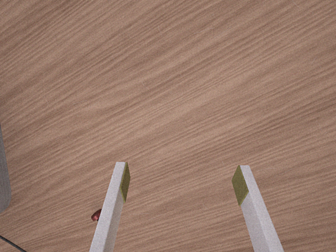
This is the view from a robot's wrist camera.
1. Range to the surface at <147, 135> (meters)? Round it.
Approximately 0.20 m.
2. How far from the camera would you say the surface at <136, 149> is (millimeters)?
Approximately 206 mm.
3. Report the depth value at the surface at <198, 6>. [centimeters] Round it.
Approximately 17 cm.
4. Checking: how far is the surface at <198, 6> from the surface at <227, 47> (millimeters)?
Approximately 47 mm.
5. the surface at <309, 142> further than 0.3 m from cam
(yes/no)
No.
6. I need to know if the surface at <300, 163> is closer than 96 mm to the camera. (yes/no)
No.
